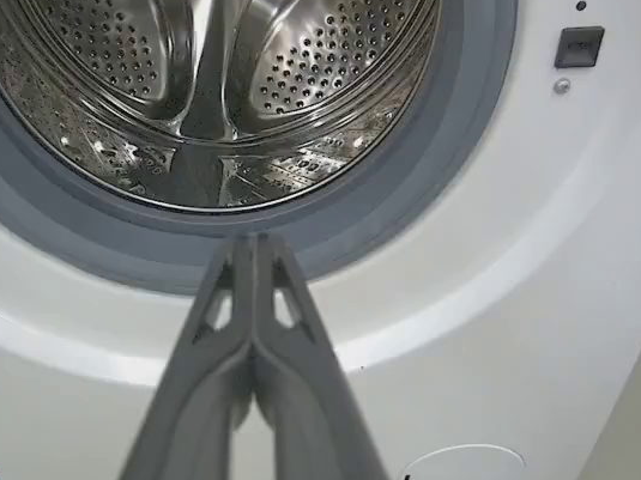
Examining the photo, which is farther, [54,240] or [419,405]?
[419,405]

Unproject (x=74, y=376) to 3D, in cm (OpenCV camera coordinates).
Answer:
(-18.5, 10.4, 43.2)

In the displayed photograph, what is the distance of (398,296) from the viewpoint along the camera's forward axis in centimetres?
43.2

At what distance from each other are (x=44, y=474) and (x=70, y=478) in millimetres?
22

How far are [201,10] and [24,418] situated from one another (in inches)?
18.52

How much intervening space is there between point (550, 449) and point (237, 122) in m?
0.494

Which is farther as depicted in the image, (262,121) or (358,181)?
(262,121)

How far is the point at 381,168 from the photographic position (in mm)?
411

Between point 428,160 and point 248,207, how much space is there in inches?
6.56

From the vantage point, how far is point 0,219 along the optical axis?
364 millimetres

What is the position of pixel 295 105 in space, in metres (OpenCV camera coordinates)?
(-0.034, -0.167, 0.735)

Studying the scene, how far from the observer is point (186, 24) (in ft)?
2.211

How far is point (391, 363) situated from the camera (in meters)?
0.443

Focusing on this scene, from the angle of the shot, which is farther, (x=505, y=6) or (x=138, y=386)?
(x=138, y=386)

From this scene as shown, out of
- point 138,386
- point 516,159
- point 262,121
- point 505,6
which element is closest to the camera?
point 505,6

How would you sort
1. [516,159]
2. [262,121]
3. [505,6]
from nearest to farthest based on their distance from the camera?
[505,6] < [516,159] < [262,121]

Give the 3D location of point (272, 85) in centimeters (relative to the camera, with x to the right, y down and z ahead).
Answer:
(-6.2, -19.2, 72.6)

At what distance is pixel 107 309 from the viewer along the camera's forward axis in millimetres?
423

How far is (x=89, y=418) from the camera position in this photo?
0.465m

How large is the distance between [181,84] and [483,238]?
0.457 meters

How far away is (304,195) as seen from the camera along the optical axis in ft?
1.534

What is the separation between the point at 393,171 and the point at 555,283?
13.0 centimetres

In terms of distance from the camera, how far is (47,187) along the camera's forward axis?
39.9 centimetres
